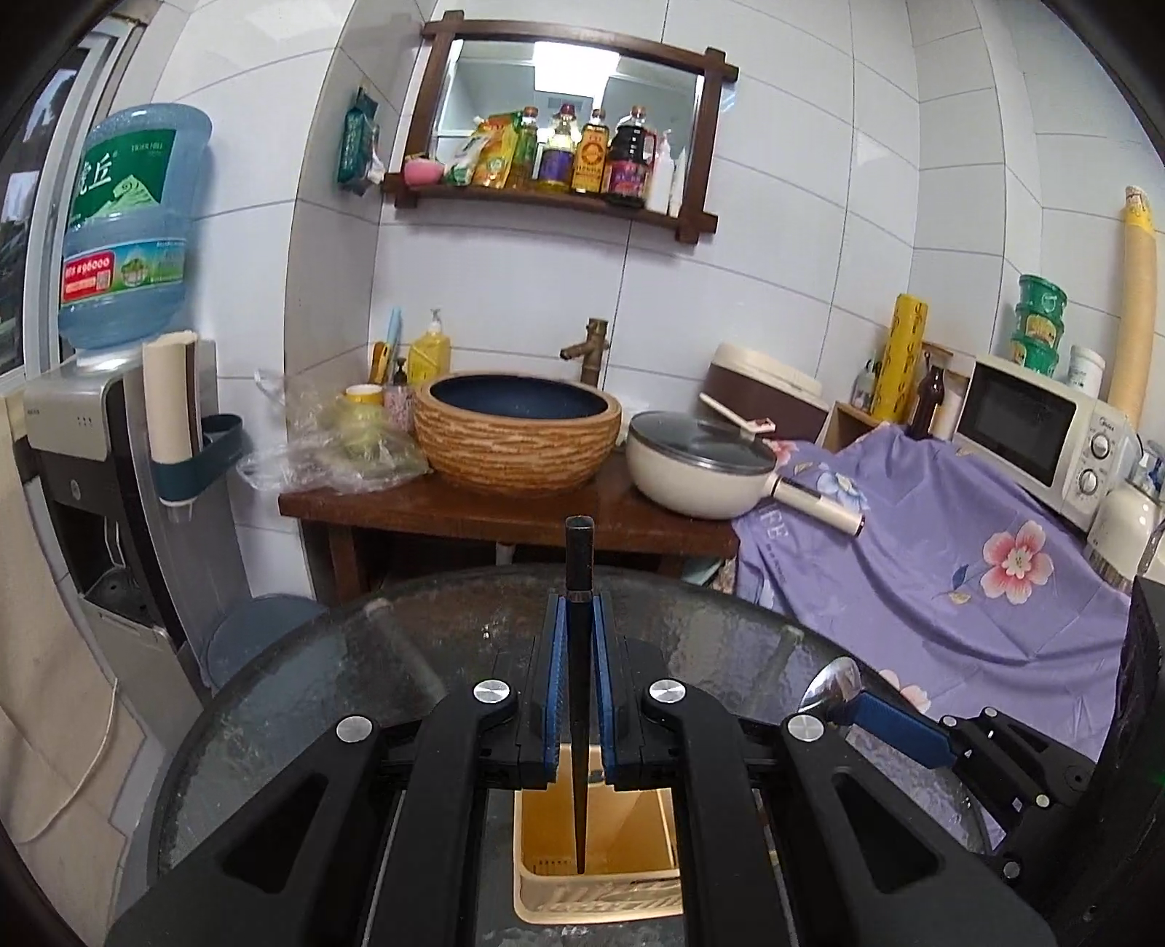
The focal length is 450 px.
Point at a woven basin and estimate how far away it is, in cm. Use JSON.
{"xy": [511, 435], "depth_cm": 65.4}
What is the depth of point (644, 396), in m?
1.097
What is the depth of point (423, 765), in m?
0.057
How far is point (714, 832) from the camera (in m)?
0.045
